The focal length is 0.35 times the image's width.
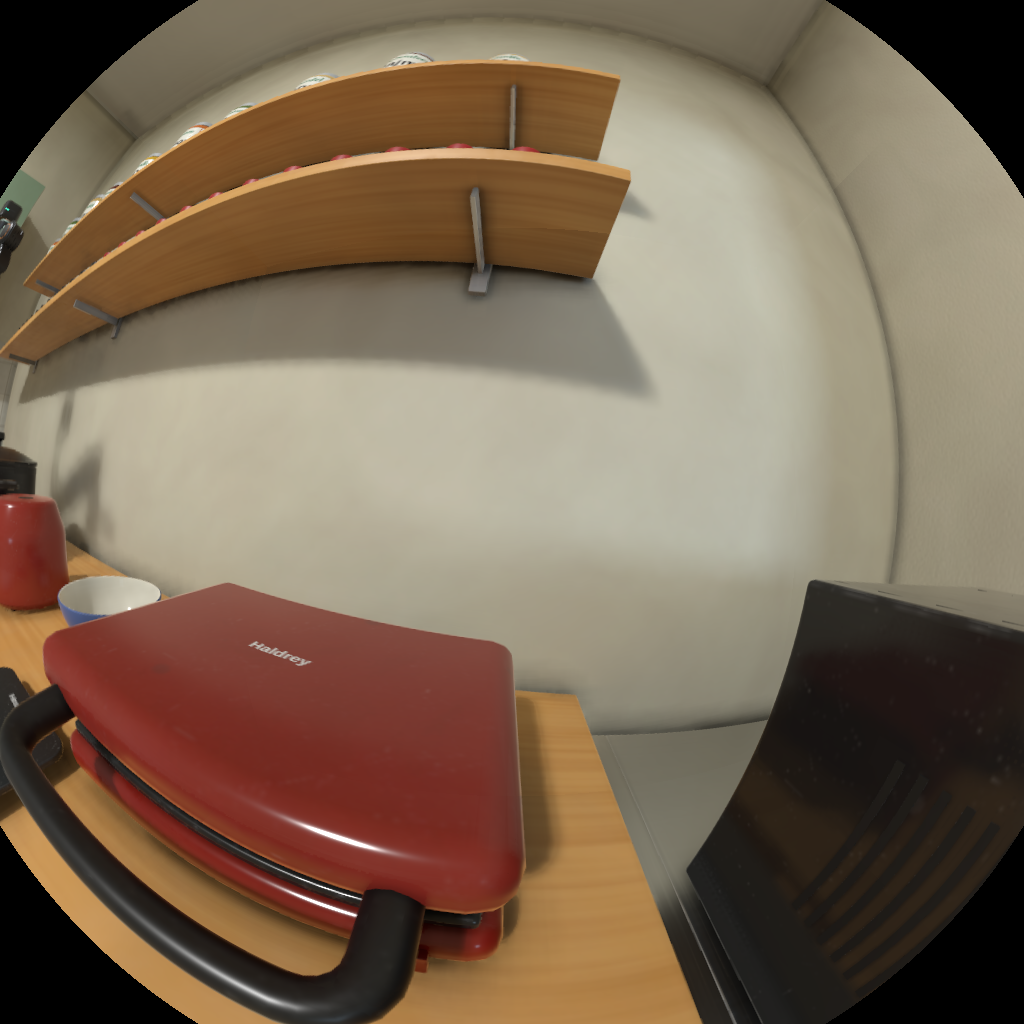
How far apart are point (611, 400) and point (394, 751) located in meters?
0.43

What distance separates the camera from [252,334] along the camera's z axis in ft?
1.36

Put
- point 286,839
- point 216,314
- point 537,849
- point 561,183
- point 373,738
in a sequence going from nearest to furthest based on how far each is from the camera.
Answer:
point 286,839 → point 373,738 → point 537,849 → point 561,183 → point 216,314

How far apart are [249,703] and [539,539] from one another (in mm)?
350

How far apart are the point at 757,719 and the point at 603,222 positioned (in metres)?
0.75

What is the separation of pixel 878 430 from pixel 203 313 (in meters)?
1.30

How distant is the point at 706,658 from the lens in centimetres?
43.8

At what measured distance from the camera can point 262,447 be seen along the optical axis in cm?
42.0

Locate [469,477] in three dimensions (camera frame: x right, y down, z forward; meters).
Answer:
(-0.051, -0.041, 0.427)

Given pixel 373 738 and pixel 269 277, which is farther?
pixel 269 277

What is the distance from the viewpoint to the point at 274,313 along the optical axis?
416 mm

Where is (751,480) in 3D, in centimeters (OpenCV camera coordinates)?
(33.9, -4.5, 43.5)

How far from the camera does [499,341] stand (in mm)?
424

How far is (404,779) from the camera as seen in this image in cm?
10.8

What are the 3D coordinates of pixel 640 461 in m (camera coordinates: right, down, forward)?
(0.161, -0.063, 0.431)

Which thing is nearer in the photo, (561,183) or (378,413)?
(561,183)

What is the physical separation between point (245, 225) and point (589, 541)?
0.62 m

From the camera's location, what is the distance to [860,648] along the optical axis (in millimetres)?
110

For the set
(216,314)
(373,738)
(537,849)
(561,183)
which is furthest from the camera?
(216,314)

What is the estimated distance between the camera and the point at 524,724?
34.1 centimetres

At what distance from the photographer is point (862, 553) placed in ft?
1.45

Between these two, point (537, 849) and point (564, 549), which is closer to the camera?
point (537, 849)

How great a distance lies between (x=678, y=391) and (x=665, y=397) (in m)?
0.02
